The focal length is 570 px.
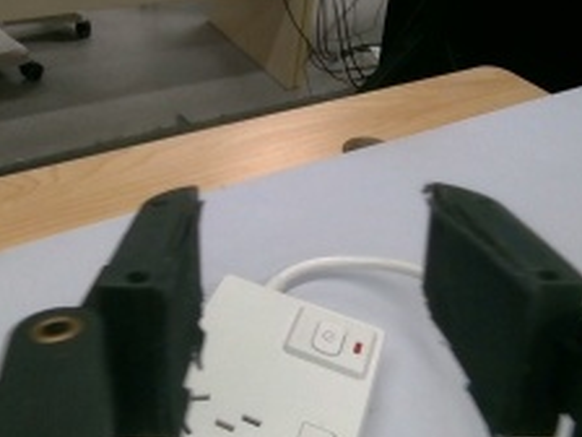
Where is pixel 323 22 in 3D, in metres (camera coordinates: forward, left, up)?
(1.707, -0.096, 0.598)

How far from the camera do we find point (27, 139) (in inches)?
55.88

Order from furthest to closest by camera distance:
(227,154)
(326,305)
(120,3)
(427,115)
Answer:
(120,3) → (427,115) → (227,154) → (326,305)

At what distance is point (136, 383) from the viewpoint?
0.250 feet

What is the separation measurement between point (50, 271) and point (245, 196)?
13.0 cm

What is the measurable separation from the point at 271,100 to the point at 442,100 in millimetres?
1209

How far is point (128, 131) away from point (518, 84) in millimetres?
1136

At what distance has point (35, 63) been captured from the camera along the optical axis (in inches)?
64.02

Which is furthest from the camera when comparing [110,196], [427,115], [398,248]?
[427,115]

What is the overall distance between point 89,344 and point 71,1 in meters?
1.391

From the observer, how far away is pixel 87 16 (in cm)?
200.6

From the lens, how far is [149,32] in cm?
197.2

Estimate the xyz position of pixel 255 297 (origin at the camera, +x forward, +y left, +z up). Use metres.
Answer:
(0.276, 0.018, -0.038)

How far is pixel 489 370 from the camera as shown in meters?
0.084

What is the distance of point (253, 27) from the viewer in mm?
1826

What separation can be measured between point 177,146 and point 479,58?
1.005 metres

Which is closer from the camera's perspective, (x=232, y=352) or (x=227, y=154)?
(x=232, y=352)

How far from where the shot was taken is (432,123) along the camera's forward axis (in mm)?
506

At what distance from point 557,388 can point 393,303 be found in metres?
0.242

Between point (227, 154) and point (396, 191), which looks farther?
point (227, 154)

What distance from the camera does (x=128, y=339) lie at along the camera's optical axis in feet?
0.243

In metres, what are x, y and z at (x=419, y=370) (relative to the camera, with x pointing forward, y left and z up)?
(0.287, -0.063, -0.075)

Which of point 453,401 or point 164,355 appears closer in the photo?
point 164,355
